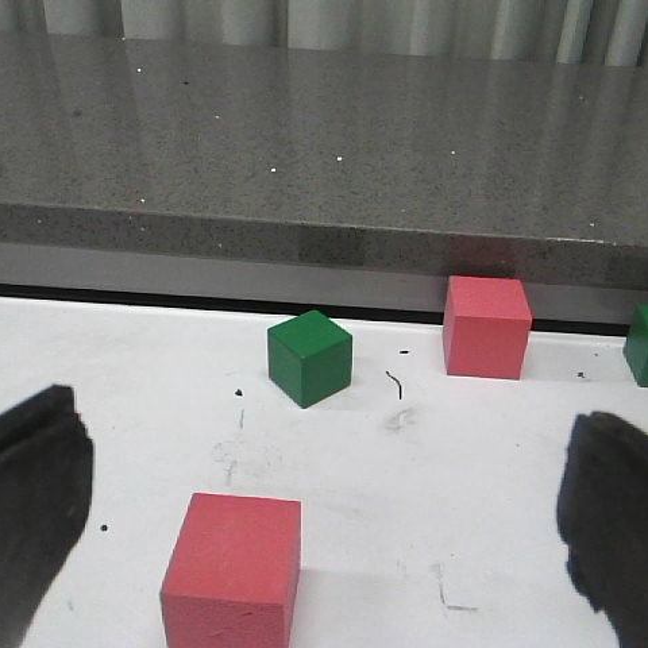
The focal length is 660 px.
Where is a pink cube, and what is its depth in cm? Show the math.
Location: (486, 316)
Opposite edges: (484, 375), (490, 278)
Span in the image = √((490 − 484)² + (375 − 278)²) = 97 px
Real span ≈ 8.0 cm
Distance from the camera = focal length × real span ÷ span in the image = 660 × 8.0 ÷ 97 = 54.4 cm
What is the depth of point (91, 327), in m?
0.578
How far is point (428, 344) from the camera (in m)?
0.572
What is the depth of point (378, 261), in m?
0.571
